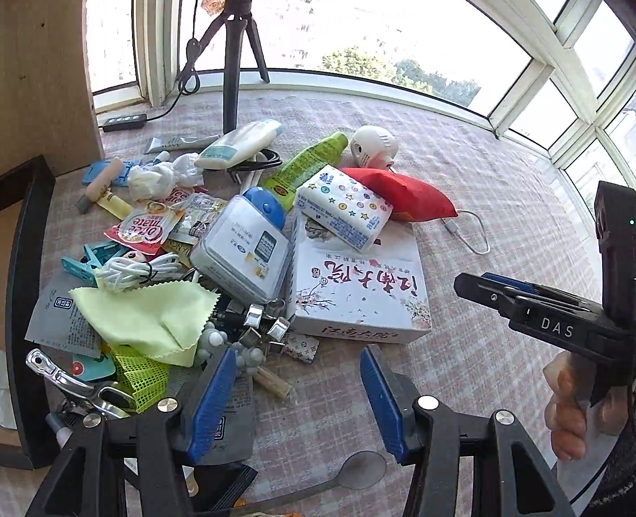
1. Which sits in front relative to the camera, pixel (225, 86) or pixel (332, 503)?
pixel (332, 503)
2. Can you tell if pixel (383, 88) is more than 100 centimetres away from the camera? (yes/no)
no
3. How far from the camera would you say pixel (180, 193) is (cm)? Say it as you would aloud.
twenty-five centimetres
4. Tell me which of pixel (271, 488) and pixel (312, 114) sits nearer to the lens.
pixel (271, 488)
